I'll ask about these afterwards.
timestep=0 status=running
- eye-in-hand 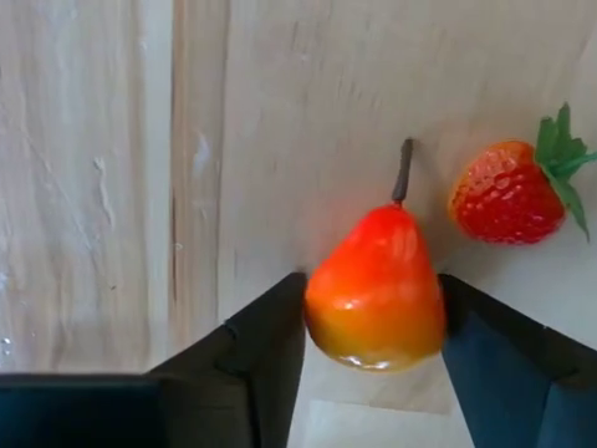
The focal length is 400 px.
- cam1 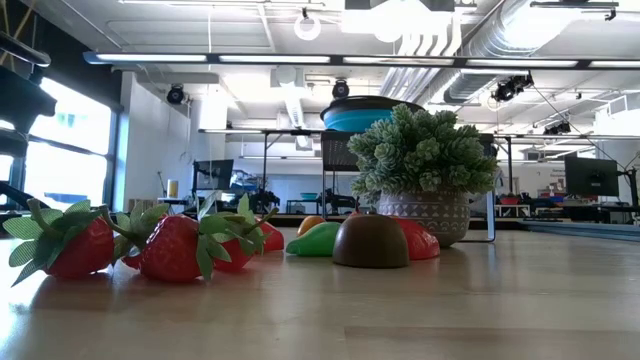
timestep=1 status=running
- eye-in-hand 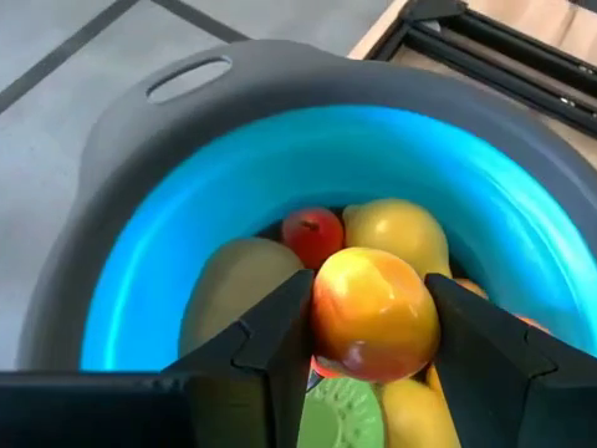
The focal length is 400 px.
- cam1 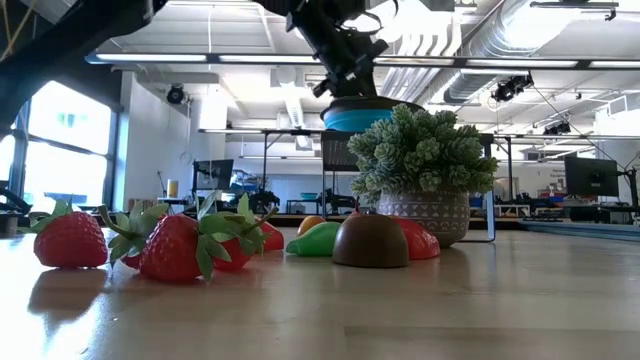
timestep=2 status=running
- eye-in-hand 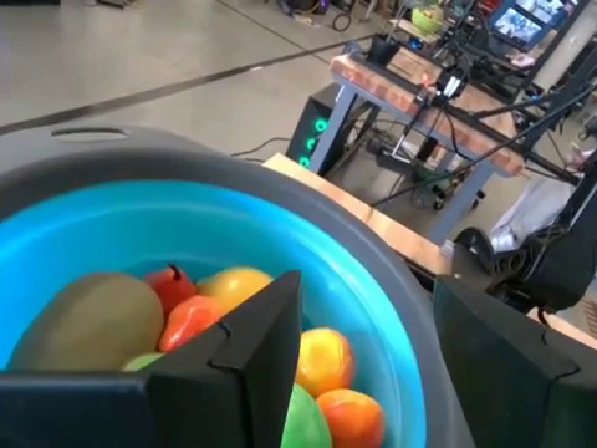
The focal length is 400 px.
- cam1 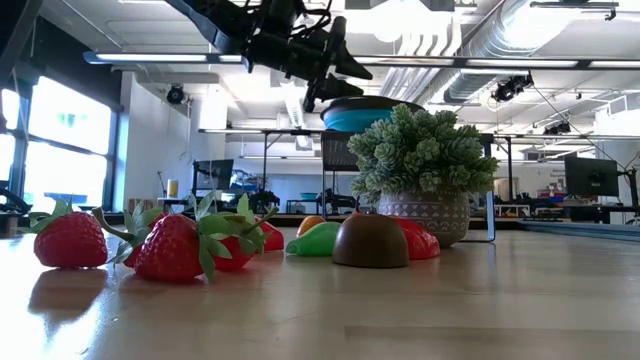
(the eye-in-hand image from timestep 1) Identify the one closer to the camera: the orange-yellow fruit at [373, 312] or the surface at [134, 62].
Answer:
the orange-yellow fruit at [373, 312]
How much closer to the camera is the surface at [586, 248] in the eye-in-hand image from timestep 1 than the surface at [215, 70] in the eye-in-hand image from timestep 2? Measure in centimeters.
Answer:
306.3 cm
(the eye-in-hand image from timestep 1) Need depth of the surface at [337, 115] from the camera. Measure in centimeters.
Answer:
17.0 cm
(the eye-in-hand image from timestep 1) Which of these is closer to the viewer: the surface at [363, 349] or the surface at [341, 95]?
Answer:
the surface at [363, 349]
